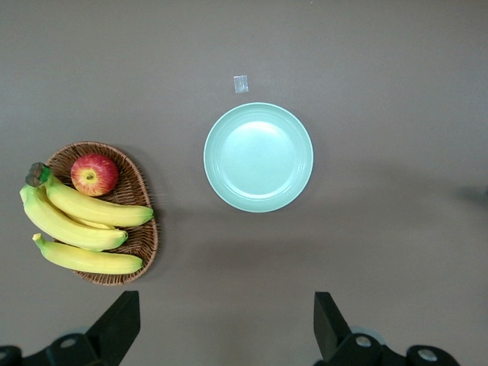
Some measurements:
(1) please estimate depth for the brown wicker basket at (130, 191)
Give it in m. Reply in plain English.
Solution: The brown wicker basket at (130, 191) sits 0.562 meters from the camera.
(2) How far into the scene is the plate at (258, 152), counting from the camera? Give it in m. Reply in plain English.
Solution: From the viewpoint of this photo, the plate at (258, 152) is 0.550 meters away.
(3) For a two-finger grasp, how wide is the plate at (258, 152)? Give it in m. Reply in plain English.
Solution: Measured across, the plate at (258, 152) comes to 0.197 meters.
